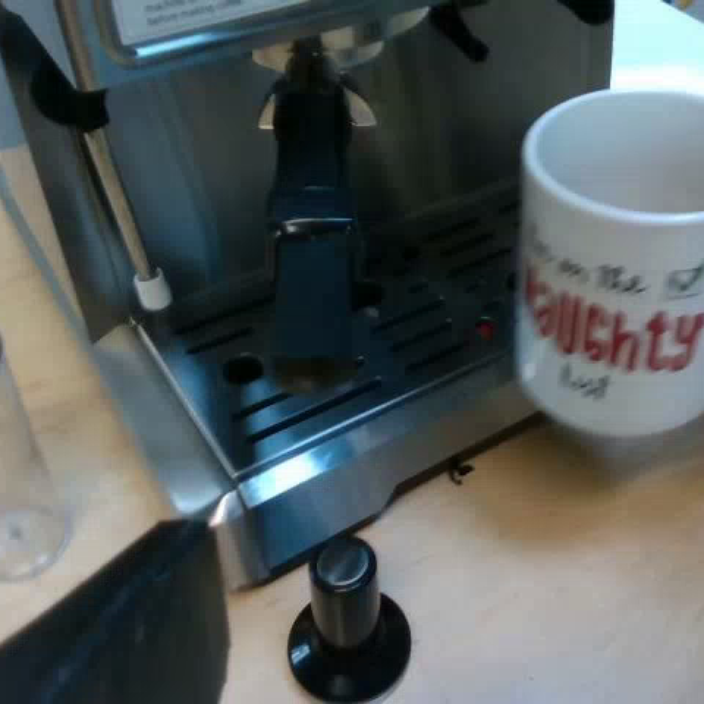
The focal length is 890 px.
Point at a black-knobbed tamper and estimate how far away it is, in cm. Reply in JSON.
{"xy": [346, 616], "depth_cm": 32.2}
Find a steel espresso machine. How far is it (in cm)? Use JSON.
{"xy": [423, 132], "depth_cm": 45.2}
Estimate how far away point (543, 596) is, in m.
0.389
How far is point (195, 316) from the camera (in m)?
0.418
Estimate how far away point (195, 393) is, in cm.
38.6
